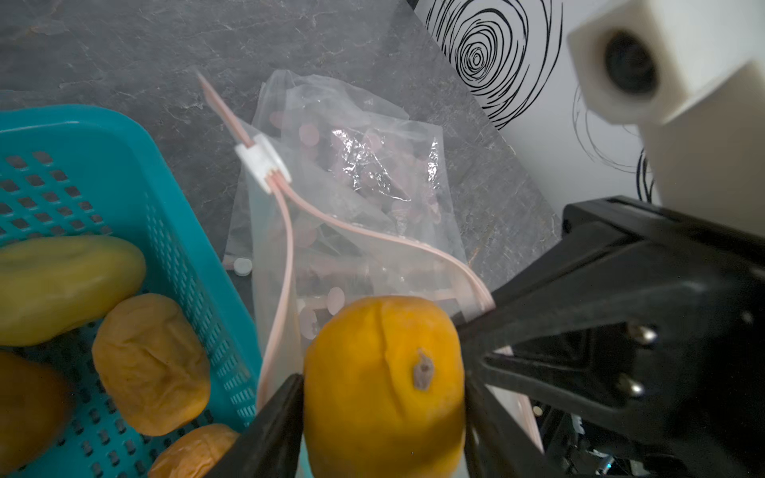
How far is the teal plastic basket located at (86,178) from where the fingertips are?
Around 23.1 centimetres, I'd say.

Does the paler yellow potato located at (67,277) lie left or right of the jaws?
From what I can see, left.

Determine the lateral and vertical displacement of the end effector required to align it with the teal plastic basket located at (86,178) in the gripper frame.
You'd move 19.6 centimetres left and 4.3 centimetres up.

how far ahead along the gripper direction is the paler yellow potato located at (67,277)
About 7.2 centimetres along the axis.

